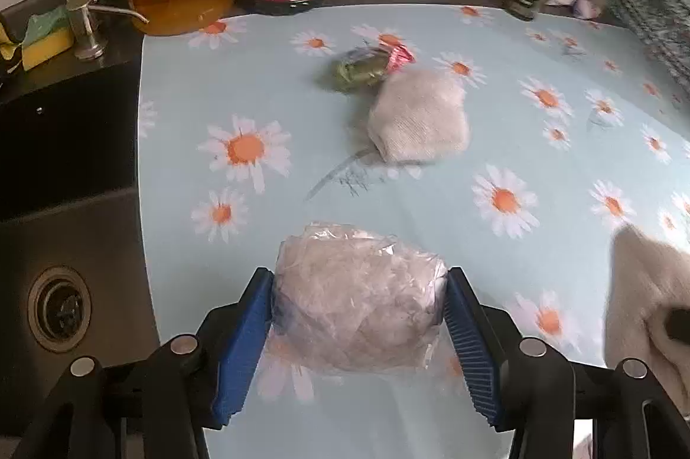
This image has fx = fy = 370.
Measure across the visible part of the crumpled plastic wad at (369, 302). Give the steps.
Actual span: about 5.0 cm
Edge pixels: (273, 290), (441, 311)
Apparent span = sqrt((441 - 273)^2 + (311 - 290)^2) = 169 px
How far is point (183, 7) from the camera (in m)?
0.280
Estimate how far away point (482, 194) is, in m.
0.264
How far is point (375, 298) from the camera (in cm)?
9.4
